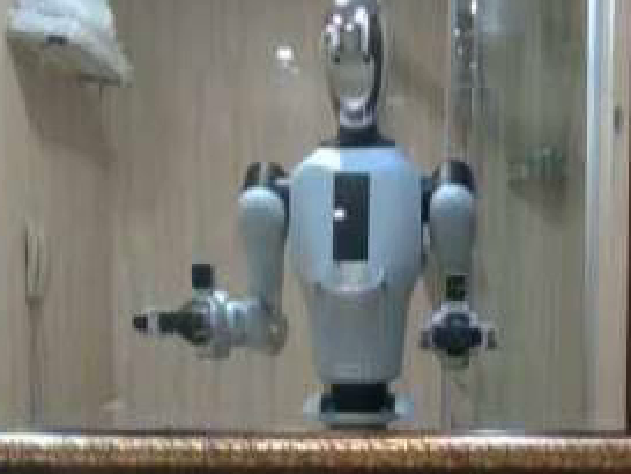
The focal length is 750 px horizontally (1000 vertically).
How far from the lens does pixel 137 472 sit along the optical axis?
726 millimetres

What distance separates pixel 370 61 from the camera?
1288 millimetres

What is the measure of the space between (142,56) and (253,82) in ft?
1.10

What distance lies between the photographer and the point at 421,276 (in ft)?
4.43

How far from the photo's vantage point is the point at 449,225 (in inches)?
51.05

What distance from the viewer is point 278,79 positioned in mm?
2369

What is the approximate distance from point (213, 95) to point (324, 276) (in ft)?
3.84

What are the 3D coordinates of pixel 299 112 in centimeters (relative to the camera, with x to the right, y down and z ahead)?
(-3.9, -27.4, 234.5)

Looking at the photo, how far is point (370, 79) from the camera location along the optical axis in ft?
4.24

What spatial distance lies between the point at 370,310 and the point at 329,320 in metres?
0.07

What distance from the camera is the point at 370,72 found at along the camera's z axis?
4.231 ft

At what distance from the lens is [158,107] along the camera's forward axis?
2419 mm

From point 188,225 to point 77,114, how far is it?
36.5 cm

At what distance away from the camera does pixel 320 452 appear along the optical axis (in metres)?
0.68

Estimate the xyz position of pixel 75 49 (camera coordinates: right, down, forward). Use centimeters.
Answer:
(-58.6, -34.2, 207.8)

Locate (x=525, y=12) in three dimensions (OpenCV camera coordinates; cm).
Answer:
(53.2, -42.6, 189.8)
